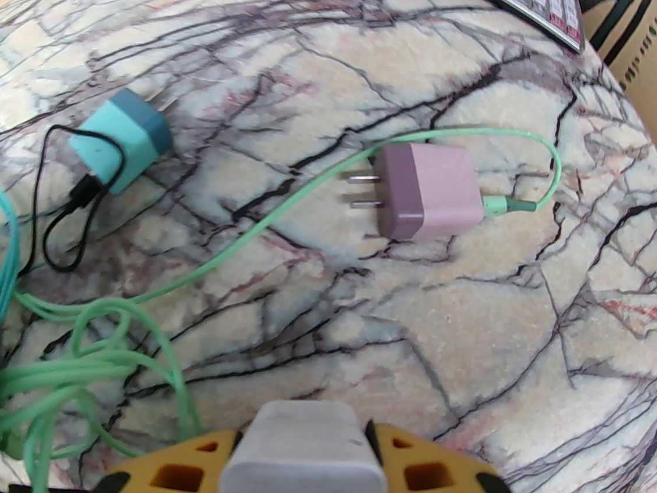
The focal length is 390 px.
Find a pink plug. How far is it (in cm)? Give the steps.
Position in the image: (429, 191)
Edge pixels: (413, 143), (421, 237)
Size in pixels = sqrt((421 - 413)^2 + (237 - 143)^2) = 94 px
True size ≈ 4.3 cm
Distance from the camera = focal length * true size / size in pixels = 390 * 4.3 / 94 = 17.8 cm
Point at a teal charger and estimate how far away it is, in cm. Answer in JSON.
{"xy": [127, 119], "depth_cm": 17.9}
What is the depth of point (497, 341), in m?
0.167
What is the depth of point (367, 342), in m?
0.169
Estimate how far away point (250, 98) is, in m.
0.216
